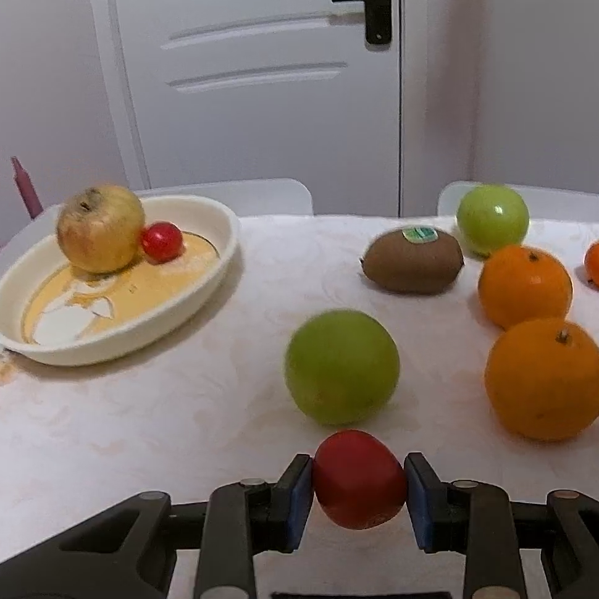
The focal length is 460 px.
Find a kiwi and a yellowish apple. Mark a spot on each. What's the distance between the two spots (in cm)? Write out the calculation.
Kiwi: pixel (412, 262), depth ~ 28.1 cm
Yellowish apple: pixel (100, 237), depth ~ 28.6 cm
Difference across the image ~ 22.2 cm
Depth difference = 28.6 - 28.1 = 0.5 cm
Total distance = sqrt(difference across the image**2 + depth difference**2) = sqrt(22.2**2 + 0.5**2) = 22.2 cm
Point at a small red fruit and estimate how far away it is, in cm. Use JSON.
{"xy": [359, 479], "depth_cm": 13.3}
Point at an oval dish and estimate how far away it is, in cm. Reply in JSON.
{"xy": [219, 268], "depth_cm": 26.9}
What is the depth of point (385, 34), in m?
0.918
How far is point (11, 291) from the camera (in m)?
0.280
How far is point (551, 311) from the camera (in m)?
0.250
